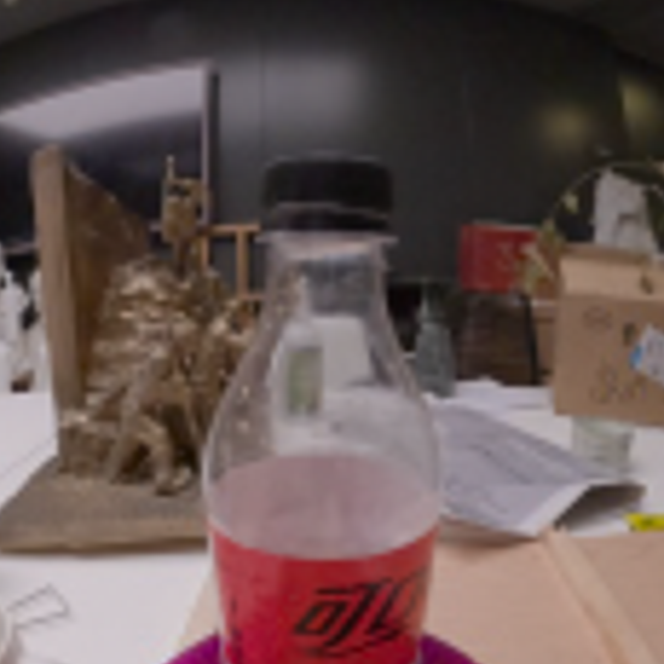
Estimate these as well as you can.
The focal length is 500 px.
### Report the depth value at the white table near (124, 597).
Its depth is about 31 centimetres.

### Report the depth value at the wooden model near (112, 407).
Its depth is about 48 centimetres.

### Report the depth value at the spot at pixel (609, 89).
Its depth is about 239 centimetres.

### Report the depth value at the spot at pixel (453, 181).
Its depth is about 241 centimetres.

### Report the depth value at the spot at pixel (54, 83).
Its depth is about 225 centimetres.

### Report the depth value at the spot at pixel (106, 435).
Its depth is about 46 centimetres.

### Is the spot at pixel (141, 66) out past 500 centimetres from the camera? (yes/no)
no

